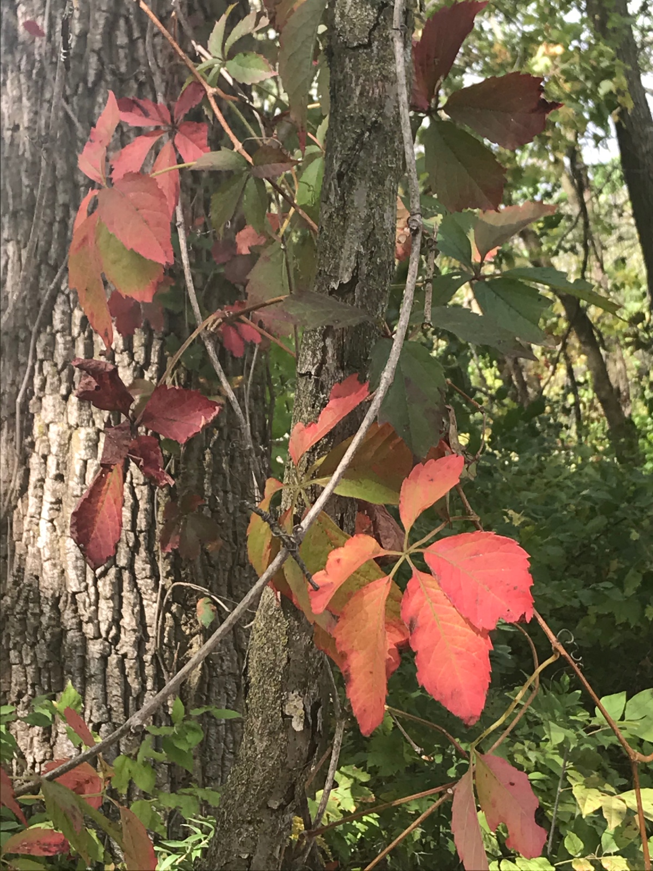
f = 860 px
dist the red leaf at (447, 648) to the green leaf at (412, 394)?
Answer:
6.3 inches
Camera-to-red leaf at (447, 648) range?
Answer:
19.1 inches
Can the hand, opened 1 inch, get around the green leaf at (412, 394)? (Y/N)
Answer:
N
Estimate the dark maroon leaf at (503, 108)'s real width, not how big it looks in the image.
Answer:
2.0 inches
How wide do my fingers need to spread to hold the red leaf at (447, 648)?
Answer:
1.7 inches
